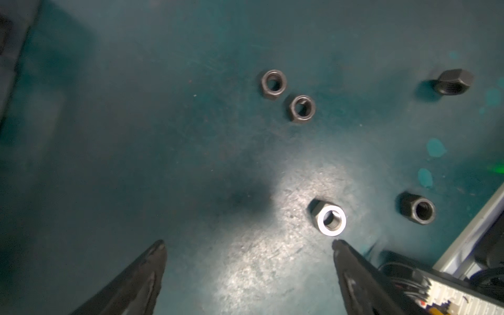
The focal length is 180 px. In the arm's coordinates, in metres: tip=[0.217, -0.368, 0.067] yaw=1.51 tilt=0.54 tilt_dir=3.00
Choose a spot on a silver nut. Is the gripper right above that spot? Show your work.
Silver nut: pixel (275, 75)
Spot straight below the gripper: (244, 221)
Gap right in the image ≈ 0.027 m
Gap up in the image ≈ 0.116 m
Image right, in the arm's axes = (cos(yaw), sin(yaw)) = (cos(1.51), sin(1.51)) = (0.061, 0.998)
Image up, in the arm's axes = (-sin(yaw), cos(yaw)) = (-0.998, 0.061)
Move = gap right × image right + gap up × image up = 0.027 × (0.061, 0.998) + 0.116 × (-0.998, 0.061) = (-0.114, 0.034) m
Goal = tip + move = (0.217, -0.368) + (-0.114, 0.034) = (0.103, -0.334) m
Length of the move = √((-0.114)² + 0.034²) = 0.119 m
Lined up (within 0.02 m)? 0.119 ≥ 0.02, so no
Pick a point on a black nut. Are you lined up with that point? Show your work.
Black nut: pixel (417, 207)
Spot straight below the gripper: (244, 221)
Gap right in the image ≈ 0.151 m
Gap up in the image ≈ 0.009 m
Image right, in the arm's axes = (cos(yaw), sin(yaw)) = (cos(1.51), sin(1.51)) = (0.061, 0.998)
Image up, in the arm's axes = (-sin(yaw), cos(yaw)) = (-0.998, 0.061)
Move = gap right × image right + gap up × image up = 0.151 × (0.061, 0.998) + 0.009 × (-0.998, 0.061) = (0.000, 0.151) m
Goal = tip + move = (0.217, -0.368) + (0.000, 0.151) = (0.217, -0.217) m
Length of the move = √(0.000² + 0.151²) = 0.151 m
Lined up (within 0.02 m)? 0.151 ≥ 0.02, so no
